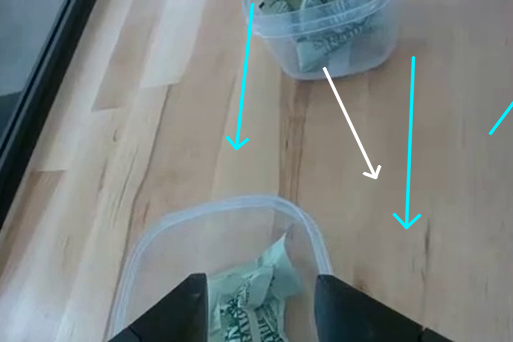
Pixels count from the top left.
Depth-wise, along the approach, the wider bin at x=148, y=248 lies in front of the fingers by 13.7 centimetres.
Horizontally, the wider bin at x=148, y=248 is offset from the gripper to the left.
